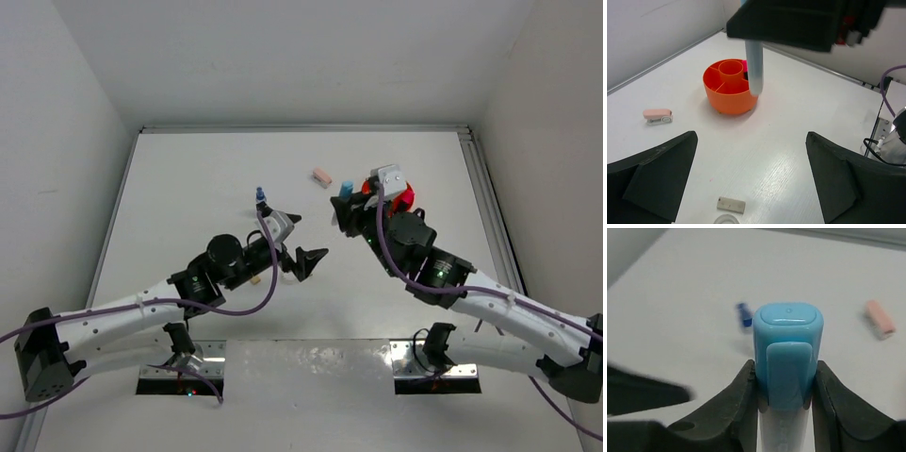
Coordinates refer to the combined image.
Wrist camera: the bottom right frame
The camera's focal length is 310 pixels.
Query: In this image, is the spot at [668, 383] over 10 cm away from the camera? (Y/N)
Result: Y
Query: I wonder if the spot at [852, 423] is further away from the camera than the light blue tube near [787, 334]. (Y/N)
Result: N
